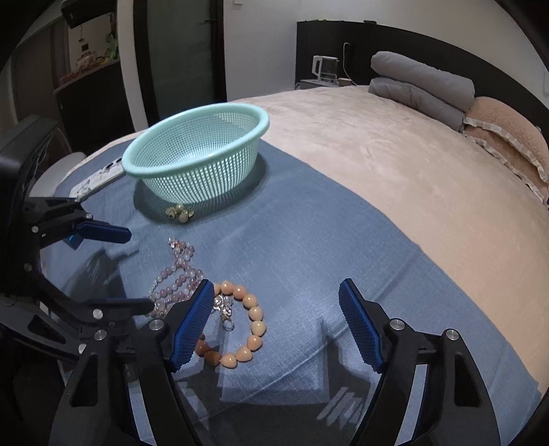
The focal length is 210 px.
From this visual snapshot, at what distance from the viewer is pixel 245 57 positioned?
1.358 m

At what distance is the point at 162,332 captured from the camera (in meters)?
0.067

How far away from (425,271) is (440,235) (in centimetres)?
7.5

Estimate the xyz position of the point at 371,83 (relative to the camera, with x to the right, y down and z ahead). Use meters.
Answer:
(0.579, -0.863, 0.938)

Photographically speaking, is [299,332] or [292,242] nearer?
[299,332]

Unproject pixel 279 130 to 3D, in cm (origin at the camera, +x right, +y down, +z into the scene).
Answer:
(1.1, -20.7, 41.4)

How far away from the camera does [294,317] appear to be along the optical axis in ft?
0.514

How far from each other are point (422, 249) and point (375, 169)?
0.535 ft

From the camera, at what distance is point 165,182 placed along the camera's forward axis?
197mm

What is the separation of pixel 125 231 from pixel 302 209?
0.633ft

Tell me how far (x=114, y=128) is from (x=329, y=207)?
1.615 meters

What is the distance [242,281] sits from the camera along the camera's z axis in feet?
0.592

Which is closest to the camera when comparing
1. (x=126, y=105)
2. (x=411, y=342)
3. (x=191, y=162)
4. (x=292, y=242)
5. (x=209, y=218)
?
(x=411, y=342)

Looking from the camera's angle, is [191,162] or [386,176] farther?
[386,176]

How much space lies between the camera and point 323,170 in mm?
299

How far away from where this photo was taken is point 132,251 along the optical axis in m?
0.198

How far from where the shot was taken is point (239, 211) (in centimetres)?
24.2
